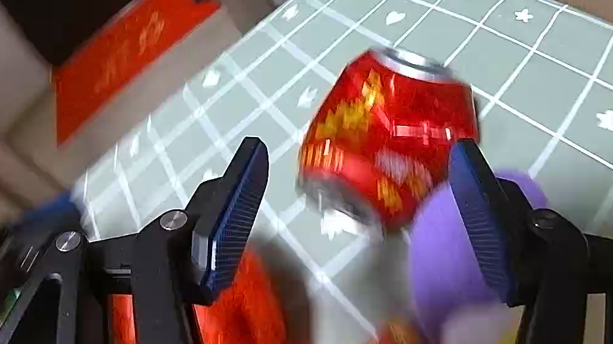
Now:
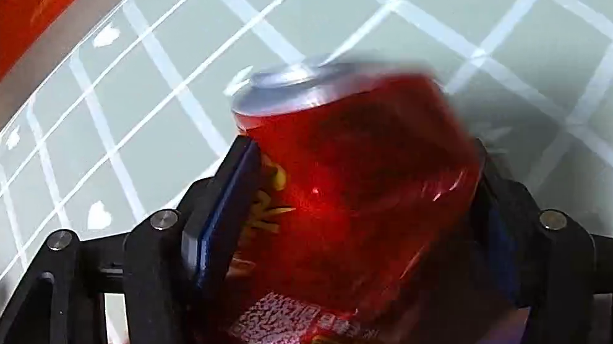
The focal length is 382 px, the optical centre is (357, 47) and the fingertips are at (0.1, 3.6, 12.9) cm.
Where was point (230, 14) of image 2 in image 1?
[296, 61]
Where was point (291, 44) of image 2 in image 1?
[335, 75]
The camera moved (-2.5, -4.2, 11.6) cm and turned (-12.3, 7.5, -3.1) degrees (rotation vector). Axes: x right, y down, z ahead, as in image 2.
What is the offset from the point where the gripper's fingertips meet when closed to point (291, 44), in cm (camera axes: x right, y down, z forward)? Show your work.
In image 1: (335, 75)
Lens distortion: small
Corrected for the turn = (335, 75) rotated by (12.3, -7.5, 3.1) degrees = (284, -10)
Disparity in y = -10 - 44 = -54 px
Pixels from centre = -10 - 47 = -57 px
Depth = (focal length * move down - pixels from centre * move ahead) / disparity = (382 * (-4.2) - (-57) * 11.6) / (-54) = (-1604.4 - (-661.2)) / (-54) = -943.2 / (-54) = 17.5 cm
Right of the camera = (x - centre x) * depth / focal length = (291 - 357) * 17.5 / 382 = -3.0 cm
Down from the camera = (y - centre y) * depth / focal length = (44 - 47) * 17.5 / 382 = -0.1 cm
Offset = (right, down, depth) - fingertips = (-3.0, -0.1, 17.5) - (0.1, 3.6, 12.9) = (-3.1, -3.7, 4.6) cm
Between the fingers? no
